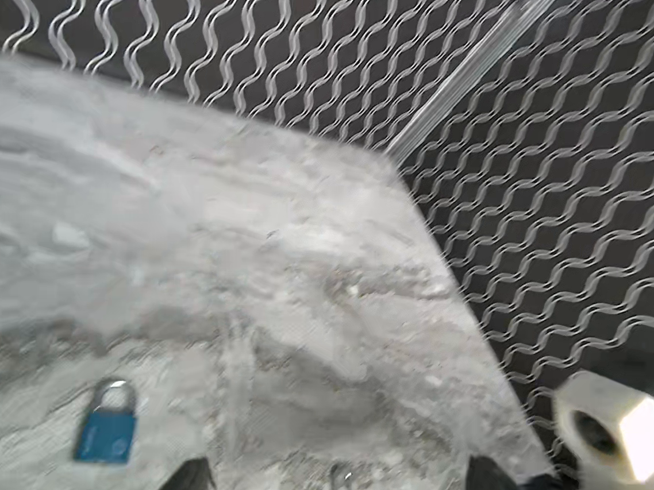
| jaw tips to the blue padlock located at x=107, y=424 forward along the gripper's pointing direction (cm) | 15.9 |
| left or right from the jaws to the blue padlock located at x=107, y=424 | left |
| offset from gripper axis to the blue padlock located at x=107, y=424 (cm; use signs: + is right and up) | [-18.2, -15.7] |
